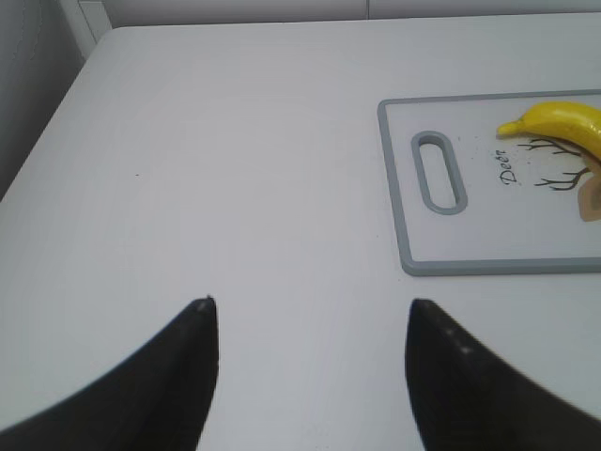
What's the camera-distance offset of the spot at pixel (420,68) beyond the spot at pixel (525,116) (inches)? Round it. Answer in JSON.
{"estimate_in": 4}
What's the range from the camera to the spot at pixel (504,229) (inches)? Round it. Answer in JSON.
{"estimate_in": 16}
Determine the distance from the spot at pixel (420,68) to the spot at pixel (525,116). In inches, please. Round it. Answer in JSON.
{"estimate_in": 6}
Depth to the spot at pixel (121,209), please. In inches, please. Round it. Answer in JSON.
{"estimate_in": 18}
